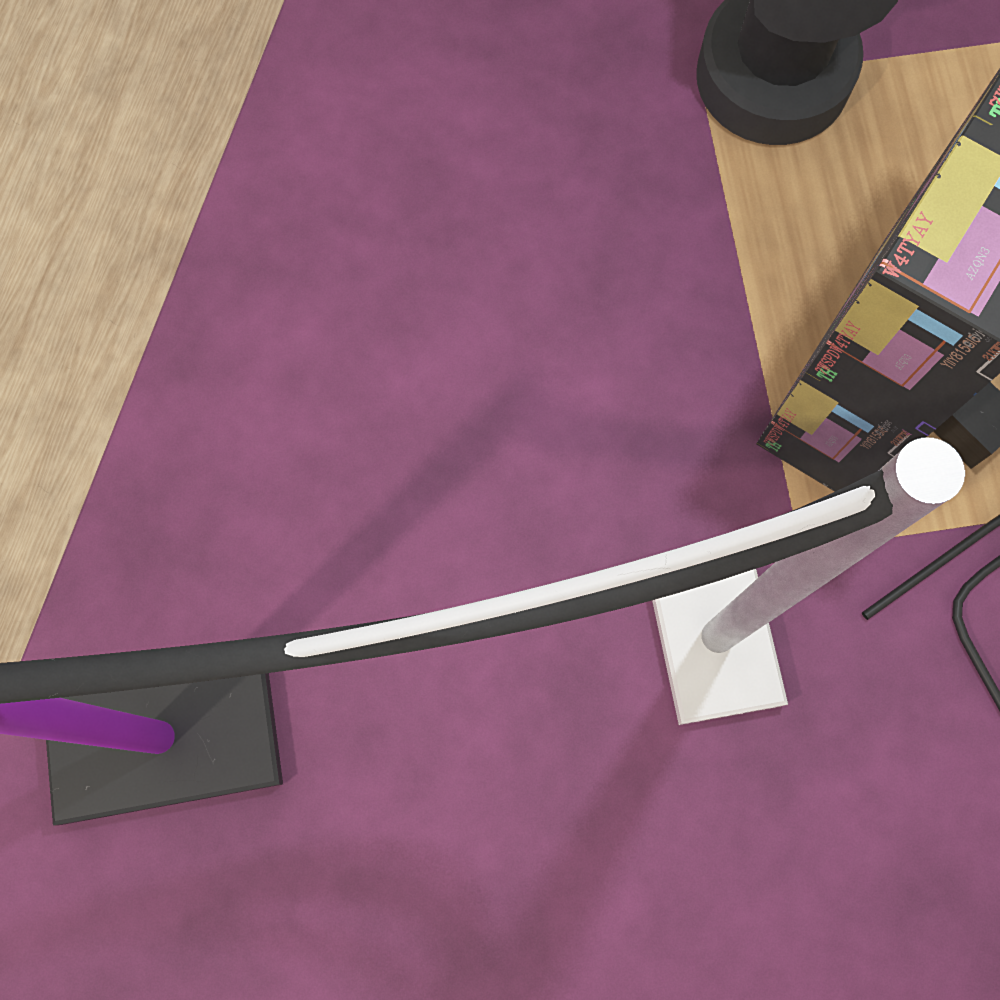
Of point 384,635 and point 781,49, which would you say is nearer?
point 384,635

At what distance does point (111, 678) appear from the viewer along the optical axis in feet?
1.261

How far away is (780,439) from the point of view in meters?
0.640

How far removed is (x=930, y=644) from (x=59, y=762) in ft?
1.532

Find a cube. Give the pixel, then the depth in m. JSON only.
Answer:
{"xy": [974, 427], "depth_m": 0.638}

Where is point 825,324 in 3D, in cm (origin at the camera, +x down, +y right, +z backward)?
(-10.2, 18.9, -68.5)

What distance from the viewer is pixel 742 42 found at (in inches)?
26.83

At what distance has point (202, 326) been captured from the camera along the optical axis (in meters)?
0.688

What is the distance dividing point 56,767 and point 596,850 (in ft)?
0.932

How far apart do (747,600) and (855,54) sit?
369 millimetres

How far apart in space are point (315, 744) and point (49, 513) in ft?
3.310

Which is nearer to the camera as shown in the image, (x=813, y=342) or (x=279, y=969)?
(x=279, y=969)

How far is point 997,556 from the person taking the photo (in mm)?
651

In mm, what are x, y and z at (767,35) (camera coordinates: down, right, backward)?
(-256, 148, -650)

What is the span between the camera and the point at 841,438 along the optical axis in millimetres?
594

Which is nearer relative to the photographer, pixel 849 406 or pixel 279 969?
pixel 849 406

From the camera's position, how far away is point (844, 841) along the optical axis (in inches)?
24.19

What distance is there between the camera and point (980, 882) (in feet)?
1.998
